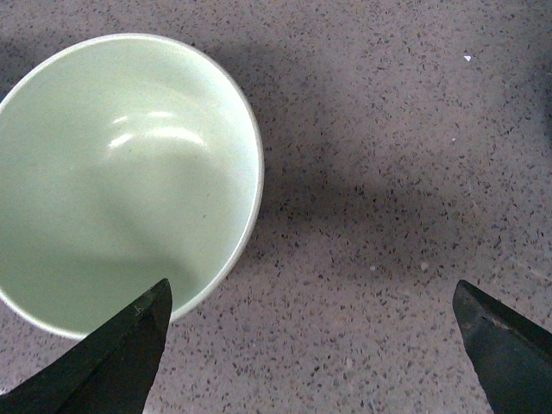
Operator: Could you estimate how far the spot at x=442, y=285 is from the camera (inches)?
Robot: approximately 6.9 inches
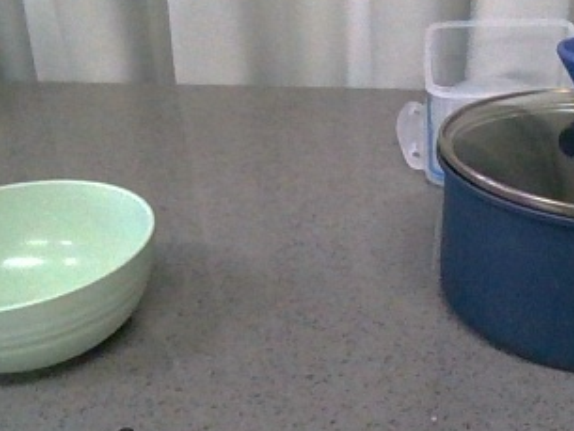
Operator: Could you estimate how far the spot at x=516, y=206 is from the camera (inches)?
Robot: approximately 12.7 inches
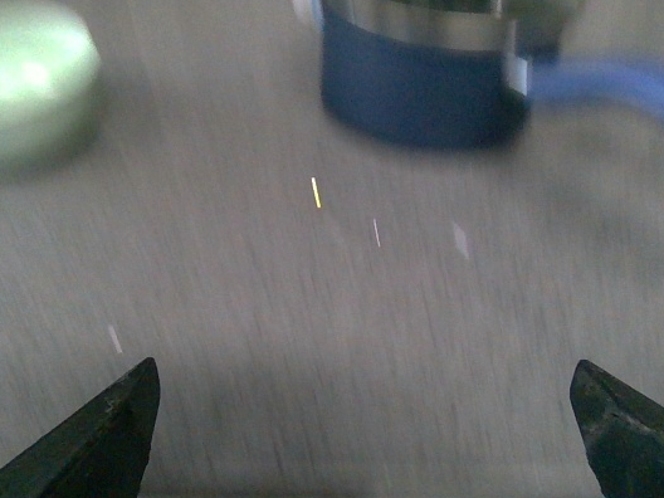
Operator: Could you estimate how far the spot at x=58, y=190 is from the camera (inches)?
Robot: approximately 12.4 inches
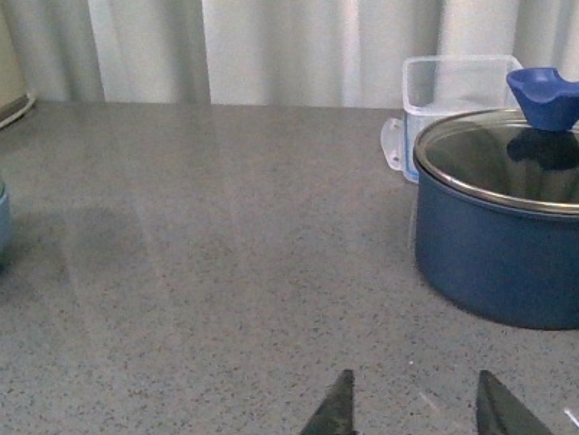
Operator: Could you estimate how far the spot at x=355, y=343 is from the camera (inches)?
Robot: approximately 13.6 inches
